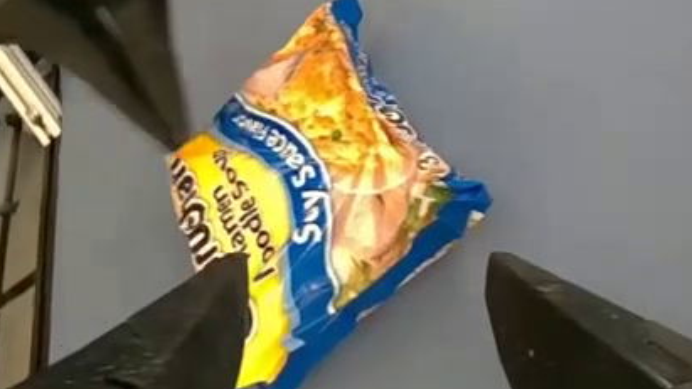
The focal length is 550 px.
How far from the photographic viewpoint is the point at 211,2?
32.7 centimetres

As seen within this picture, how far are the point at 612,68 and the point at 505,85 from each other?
0.110ft

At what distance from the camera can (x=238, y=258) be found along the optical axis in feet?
0.33

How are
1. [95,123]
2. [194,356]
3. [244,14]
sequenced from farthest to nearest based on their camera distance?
[95,123] > [244,14] > [194,356]

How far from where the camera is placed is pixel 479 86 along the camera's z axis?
7.81 inches

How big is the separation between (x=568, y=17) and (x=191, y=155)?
145 millimetres

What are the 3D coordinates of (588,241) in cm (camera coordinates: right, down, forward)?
(6.9, 1.3, 15.9)

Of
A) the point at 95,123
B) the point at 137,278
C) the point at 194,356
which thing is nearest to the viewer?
the point at 194,356

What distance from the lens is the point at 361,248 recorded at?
0.555 ft

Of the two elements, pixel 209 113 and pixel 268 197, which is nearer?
pixel 268 197

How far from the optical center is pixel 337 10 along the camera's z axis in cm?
21.1

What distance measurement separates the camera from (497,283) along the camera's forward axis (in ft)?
0.34

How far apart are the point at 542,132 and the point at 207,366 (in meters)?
0.14

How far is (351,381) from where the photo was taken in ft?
0.60

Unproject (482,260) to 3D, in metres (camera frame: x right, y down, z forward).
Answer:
(0.042, 0.021, 0.174)

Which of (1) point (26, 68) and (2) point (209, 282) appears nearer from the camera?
(2) point (209, 282)

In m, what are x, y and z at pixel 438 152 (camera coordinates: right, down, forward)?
(0.033, -0.015, 0.198)

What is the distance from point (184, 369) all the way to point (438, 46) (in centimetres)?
17.7

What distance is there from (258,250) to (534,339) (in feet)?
0.37

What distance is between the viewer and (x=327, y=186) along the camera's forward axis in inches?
7.06

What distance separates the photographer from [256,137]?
20.2 centimetres

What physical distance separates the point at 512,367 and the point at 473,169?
0.325 ft

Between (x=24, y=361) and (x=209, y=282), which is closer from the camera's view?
(x=209, y=282)
